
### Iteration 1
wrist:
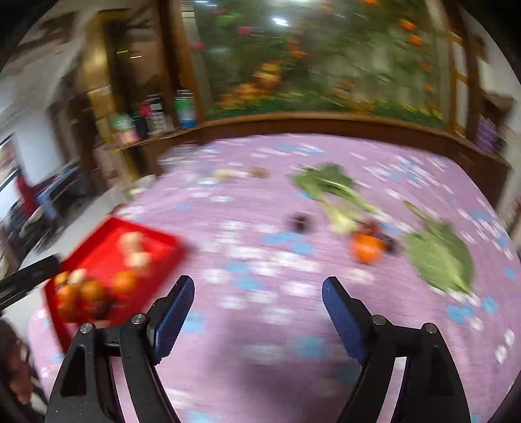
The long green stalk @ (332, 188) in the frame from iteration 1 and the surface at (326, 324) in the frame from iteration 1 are 23.5 cm apart.

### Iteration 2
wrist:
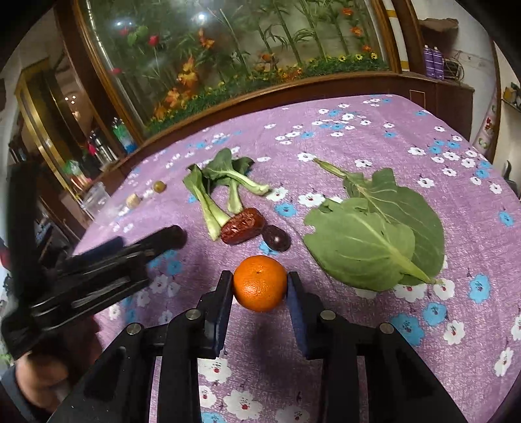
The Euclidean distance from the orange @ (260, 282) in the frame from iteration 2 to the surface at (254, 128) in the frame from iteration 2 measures 40.6 cm.
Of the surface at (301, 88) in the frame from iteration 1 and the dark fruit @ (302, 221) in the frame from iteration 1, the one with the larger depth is the surface at (301, 88) in the frame from iteration 1.
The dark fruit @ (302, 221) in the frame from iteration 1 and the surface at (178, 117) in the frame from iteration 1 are 154.7 cm apart.
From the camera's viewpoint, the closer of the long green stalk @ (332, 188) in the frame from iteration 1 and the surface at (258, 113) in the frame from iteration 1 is the long green stalk @ (332, 188) in the frame from iteration 1.
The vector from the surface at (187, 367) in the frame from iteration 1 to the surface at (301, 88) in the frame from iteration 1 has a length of 139.4 cm.
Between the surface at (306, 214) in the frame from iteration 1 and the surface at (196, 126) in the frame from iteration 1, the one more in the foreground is the surface at (306, 214) in the frame from iteration 1.
